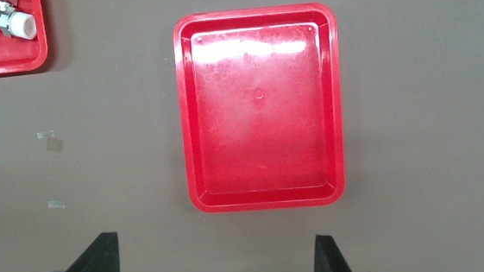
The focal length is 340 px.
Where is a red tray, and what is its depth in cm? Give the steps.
Position in the image: (258, 69)
Edges: (253, 8), (269, 208)
Apparent size = sqrt((269 - 253)^2 + (208 - 8)^2) = 201 px
Actual size: about 33.1 cm
Depth = focal length * actual size / apparent size = 340 * 33.1 / 201 = 56.0 cm
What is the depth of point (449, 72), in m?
0.56
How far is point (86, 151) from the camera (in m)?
0.60
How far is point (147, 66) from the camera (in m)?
0.58
